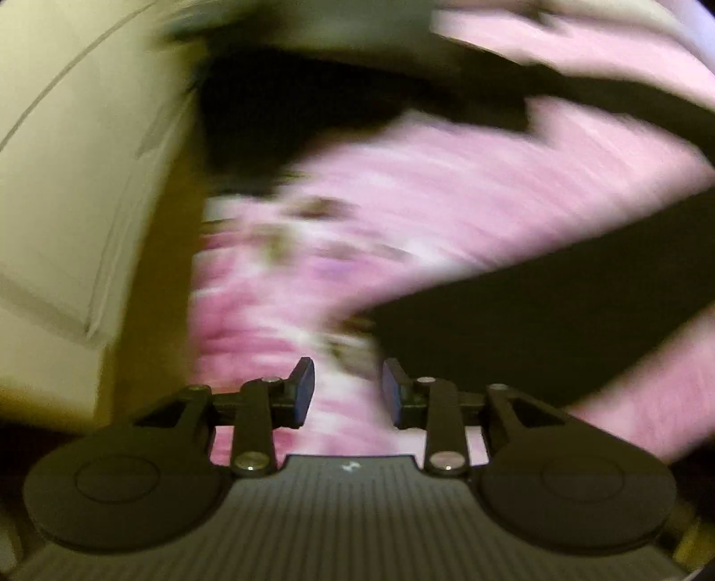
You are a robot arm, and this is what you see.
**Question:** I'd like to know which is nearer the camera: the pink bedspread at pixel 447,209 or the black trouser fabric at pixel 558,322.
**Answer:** the black trouser fabric

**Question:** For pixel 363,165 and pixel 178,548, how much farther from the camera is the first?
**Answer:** 342 mm

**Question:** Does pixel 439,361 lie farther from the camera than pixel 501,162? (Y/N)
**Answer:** N

